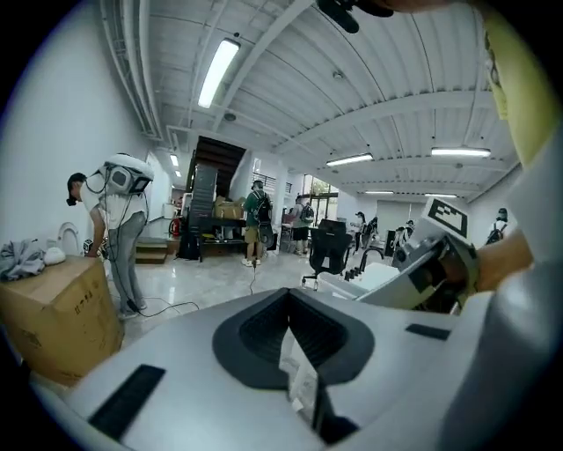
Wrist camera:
Q1. Of the surface at x=198, y=251 and the surface at x=244, y=182, which one is farther from the camera?
A1. The surface at x=244, y=182

Q2. What's the depth of the surface at x=270, y=119 in this frame (feet)?
A2. 7.2 ft

Q3. Please determine whether the surface at x=213, y=125 is closer to the camera than the surface at x=307, y=188. Return a boolean.
A3. True

Q4. From where this photo was taken, how far away is the surface at x=248, y=110 (feet)?
A4. 6.3 ft

